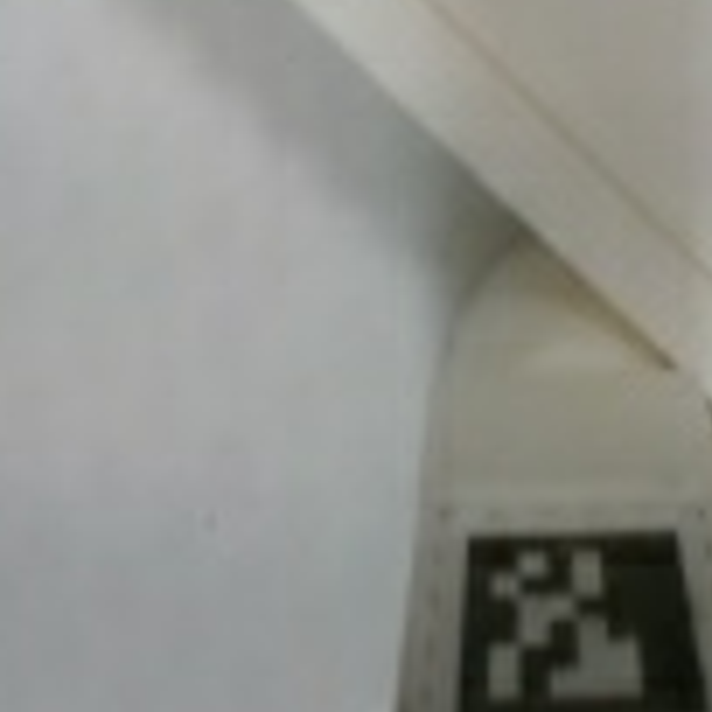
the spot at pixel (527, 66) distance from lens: 12.0 cm
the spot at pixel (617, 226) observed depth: 12.2 cm
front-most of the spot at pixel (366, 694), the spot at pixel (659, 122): the spot at pixel (659, 122)
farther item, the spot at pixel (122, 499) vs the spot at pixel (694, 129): the spot at pixel (122, 499)
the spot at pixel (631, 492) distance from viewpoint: 9.6 cm
